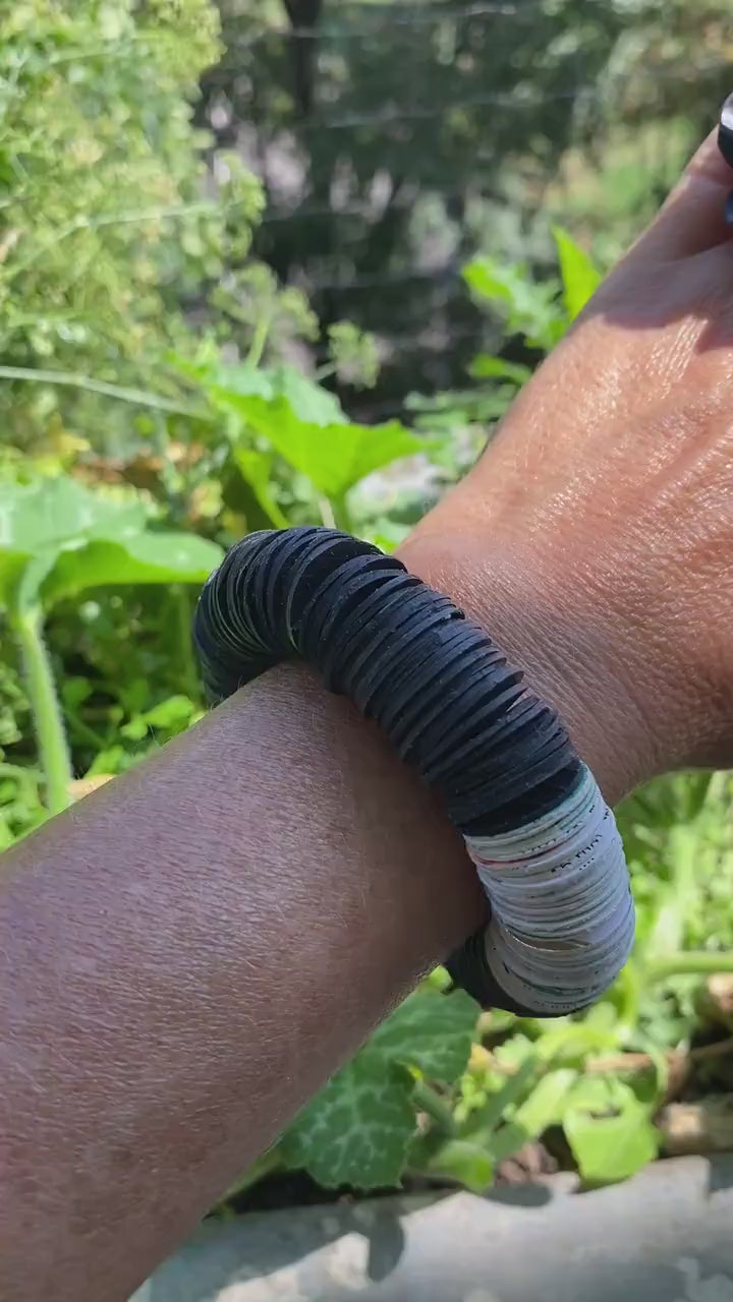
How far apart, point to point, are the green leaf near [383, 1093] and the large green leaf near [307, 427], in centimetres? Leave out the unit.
35.3

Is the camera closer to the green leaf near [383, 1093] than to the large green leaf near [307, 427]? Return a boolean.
True

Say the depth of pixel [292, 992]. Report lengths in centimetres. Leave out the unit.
54.2

